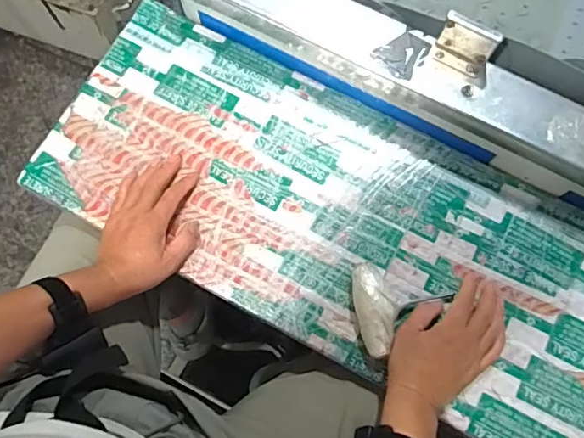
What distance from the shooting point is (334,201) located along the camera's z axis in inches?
25.66

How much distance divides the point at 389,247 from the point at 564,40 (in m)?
0.364

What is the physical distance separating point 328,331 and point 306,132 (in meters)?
0.263

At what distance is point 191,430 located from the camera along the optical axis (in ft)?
1.760

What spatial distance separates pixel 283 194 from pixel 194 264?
0.144 metres

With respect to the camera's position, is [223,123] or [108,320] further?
[223,123]

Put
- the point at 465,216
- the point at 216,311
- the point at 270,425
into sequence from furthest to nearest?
the point at 216,311
the point at 465,216
the point at 270,425

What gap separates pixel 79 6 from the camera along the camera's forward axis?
48.83 inches

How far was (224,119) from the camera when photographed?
2.229ft

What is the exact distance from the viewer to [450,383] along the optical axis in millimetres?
573

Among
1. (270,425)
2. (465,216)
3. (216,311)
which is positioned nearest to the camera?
(270,425)

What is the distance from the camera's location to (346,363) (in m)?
0.603

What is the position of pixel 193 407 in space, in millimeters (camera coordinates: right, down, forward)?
(-109, 210, 559)

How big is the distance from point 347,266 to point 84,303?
313mm

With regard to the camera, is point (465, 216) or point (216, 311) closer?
point (465, 216)

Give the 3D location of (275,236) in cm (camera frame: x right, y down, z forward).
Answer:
(-2.1, 2.2, 64.0)

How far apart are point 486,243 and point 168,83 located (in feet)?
1.561

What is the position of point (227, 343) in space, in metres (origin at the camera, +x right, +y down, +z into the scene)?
(-0.156, 0.303, 1.222)

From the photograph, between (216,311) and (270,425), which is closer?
(270,425)

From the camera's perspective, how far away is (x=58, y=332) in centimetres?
54.9

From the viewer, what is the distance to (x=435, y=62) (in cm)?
61.1

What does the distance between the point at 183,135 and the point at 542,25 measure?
507mm

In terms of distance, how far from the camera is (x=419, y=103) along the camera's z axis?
2.079ft
